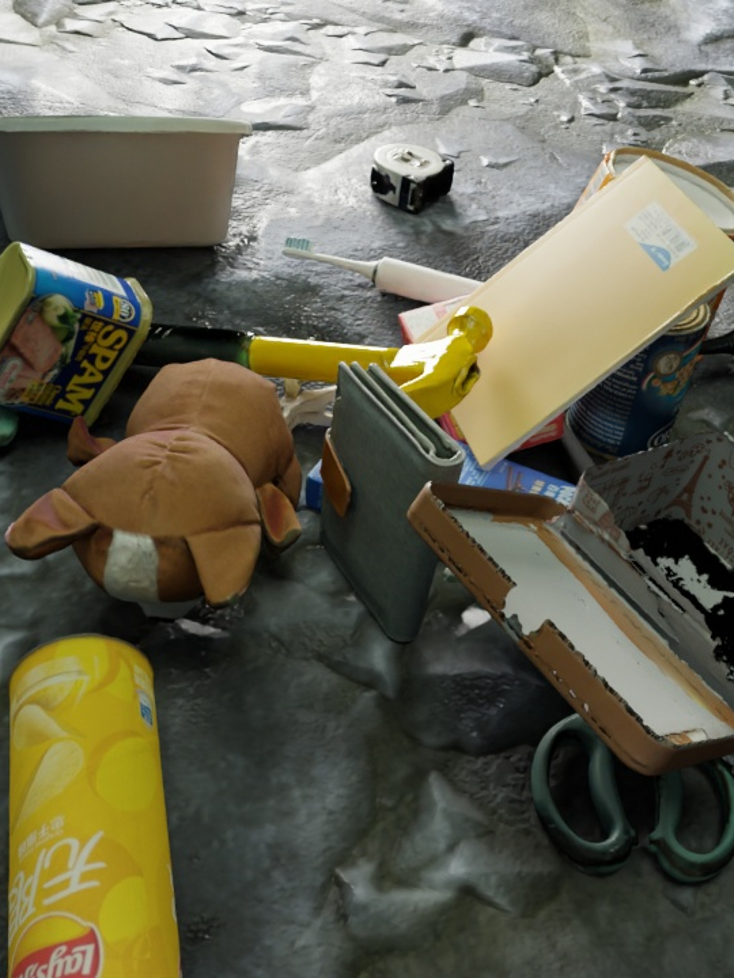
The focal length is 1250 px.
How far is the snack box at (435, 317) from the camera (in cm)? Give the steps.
Edges: (407, 311), (527, 448)
Actual size ≈ 12.8 cm
Size in the image = √((527 - 407)² + (448 - 311)²) = 182 px
Distance from the camera = focal length × actual size / size in the image = 1250 × 12.8 / 182 = 87.9 cm
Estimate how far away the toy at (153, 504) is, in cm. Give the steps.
Edges: (7, 528), (301, 528)
Actual size ≈ 16.2 cm
Size in the image = 301 - 7 = 294 px
Distance from the camera = focal length × actual size / size in the image = 1250 × 16.2 / 294 = 68.9 cm
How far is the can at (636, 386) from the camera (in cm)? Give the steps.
Edges: (570, 430), (713, 312)
Actual size ≈ 12.7 cm
Size in the image = √((713 - 570)² + (430 - 312)²) = 185 px
Distance from the camera = focal length × actual size / size in the image = 1250 × 12.7 / 185 = 85.8 cm
